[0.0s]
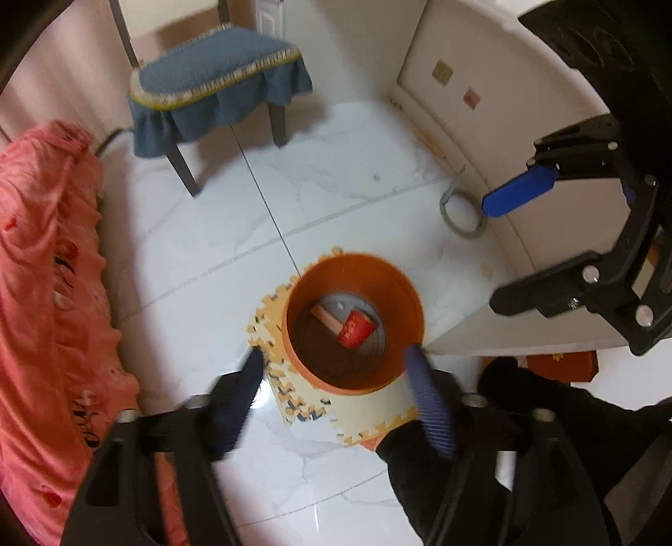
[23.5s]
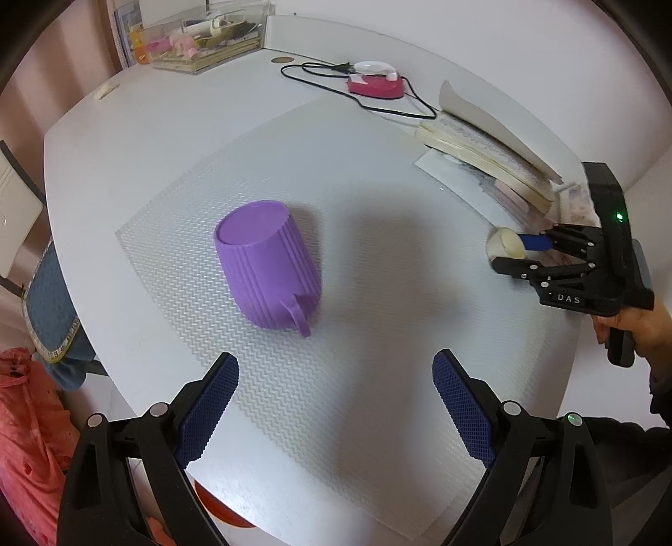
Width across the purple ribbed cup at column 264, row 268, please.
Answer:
0.061m
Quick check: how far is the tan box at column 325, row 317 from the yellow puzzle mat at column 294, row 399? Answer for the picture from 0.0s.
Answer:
0.235m
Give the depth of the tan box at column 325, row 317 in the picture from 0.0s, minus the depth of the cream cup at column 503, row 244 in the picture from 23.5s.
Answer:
0.387m
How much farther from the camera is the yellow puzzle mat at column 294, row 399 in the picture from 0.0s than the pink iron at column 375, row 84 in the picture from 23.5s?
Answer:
0.311m
